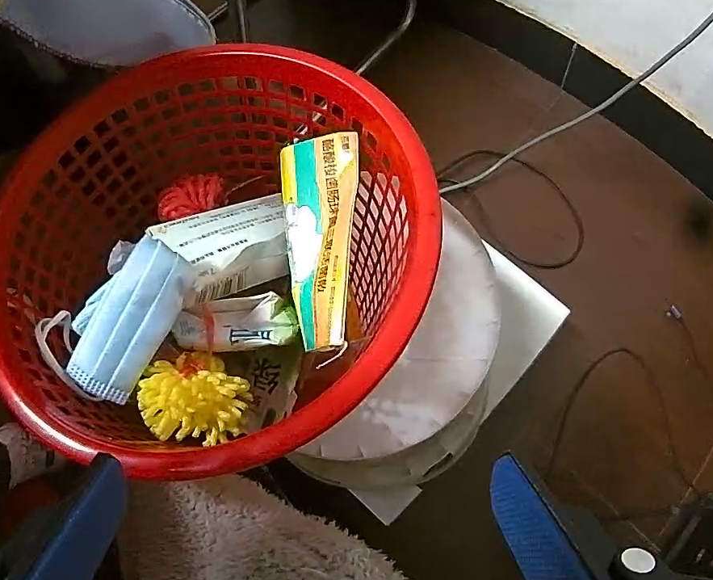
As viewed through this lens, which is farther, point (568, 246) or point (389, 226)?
point (568, 246)

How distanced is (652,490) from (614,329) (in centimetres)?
26.8

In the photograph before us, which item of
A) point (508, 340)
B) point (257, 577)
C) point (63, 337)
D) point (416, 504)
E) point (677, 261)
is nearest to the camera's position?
point (257, 577)

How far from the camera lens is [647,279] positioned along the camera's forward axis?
2.481 ft

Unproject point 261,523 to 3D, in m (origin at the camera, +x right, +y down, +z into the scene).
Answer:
(-0.035, 0.087, 0.170)

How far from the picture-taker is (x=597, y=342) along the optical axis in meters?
0.730

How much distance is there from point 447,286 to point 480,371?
0.068 meters

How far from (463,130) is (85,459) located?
2.851 feet

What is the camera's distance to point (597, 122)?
2.865ft

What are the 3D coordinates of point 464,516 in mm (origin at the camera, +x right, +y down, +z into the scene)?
(164, 326, 661)

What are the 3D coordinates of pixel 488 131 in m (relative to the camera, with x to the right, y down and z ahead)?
(0.250, -0.298, 0.880)

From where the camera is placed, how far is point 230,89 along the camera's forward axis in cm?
24.8

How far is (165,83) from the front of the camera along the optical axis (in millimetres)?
237

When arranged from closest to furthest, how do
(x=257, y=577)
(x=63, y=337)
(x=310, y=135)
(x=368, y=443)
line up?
(x=257, y=577) → (x=63, y=337) → (x=310, y=135) → (x=368, y=443)

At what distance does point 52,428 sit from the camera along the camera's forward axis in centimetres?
15.6

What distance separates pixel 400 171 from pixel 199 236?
0.104 m

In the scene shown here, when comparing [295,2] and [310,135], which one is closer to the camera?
[310,135]

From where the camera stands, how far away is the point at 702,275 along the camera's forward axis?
0.748m

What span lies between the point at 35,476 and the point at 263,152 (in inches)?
8.45

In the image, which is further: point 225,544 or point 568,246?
point 568,246

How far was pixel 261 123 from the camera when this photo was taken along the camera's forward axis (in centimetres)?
26.9

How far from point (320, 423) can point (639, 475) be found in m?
0.715

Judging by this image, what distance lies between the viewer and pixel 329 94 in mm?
230
